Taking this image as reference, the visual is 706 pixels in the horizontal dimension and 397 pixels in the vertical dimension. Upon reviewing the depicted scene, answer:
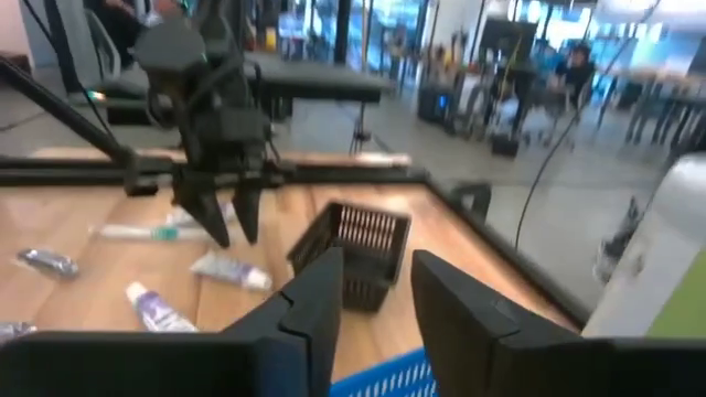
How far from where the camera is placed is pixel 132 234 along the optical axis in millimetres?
449

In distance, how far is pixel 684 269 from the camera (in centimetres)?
19.3

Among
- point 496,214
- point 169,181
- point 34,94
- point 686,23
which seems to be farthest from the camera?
point 686,23

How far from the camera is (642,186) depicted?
3650mm

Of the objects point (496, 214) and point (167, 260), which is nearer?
point (167, 260)

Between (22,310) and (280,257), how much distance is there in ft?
0.81

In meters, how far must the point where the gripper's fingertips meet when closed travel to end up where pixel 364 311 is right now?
0.28

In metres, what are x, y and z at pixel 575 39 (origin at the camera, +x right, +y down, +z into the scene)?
(2.467, -1.764, 3.897)

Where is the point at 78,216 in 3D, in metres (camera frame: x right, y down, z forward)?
(-0.364, 0.023, 0.475)

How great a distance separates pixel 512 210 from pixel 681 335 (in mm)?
2771

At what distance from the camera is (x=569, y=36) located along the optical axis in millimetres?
3900

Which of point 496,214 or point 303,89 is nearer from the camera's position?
point 303,89

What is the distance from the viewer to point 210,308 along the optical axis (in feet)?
1.16

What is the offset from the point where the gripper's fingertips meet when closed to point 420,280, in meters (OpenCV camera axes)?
(0.009, 0.004, -0.012)

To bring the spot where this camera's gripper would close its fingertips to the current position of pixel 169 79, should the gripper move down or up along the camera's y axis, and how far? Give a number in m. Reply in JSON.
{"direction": "up", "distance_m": 0.134}

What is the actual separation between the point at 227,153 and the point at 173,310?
0.16 m

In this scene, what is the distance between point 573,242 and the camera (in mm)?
2391

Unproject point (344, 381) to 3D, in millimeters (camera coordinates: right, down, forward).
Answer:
(-4, 118, 231)

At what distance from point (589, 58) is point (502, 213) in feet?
8.47

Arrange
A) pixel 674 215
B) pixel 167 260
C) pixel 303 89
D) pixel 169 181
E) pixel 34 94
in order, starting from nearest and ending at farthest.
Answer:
pixel 674 215
pixel 169 181
pixel 167 260
pixel 34 94
pixel 303 89

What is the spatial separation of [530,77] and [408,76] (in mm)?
1384

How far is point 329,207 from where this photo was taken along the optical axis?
0.48 metres

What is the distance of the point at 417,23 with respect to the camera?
13.739 ft

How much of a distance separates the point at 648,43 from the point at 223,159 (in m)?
4.96

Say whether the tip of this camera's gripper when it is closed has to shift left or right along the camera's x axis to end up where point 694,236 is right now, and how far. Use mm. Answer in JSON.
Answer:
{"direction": "right", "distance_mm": 173}

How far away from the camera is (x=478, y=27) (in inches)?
158.71

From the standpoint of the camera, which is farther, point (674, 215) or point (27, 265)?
point (27, 265)
